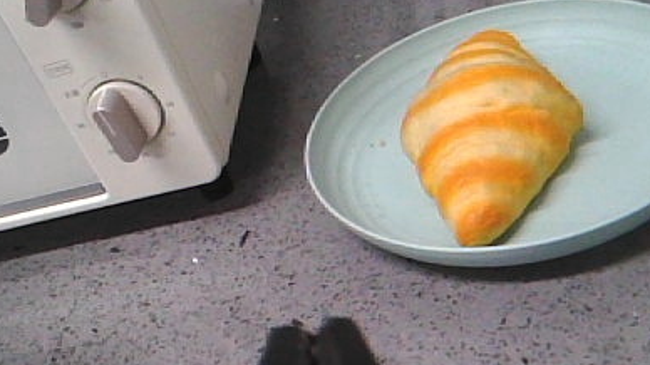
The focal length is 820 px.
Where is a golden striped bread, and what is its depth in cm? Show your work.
Position in the image: (491, 121)
Endpoints: (427, 192), (549, 70)
Apparent size = √((549 - 427)² + (192 - 70)²) = 173 px
Actual size ≈ 7.7 cm
Distance from the camera = focal length × actual size / apparent size = 820 × 7.7 / 173 = 36.5 cm
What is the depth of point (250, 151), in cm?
47.9
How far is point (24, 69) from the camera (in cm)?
39.3
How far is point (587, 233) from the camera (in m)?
0.311
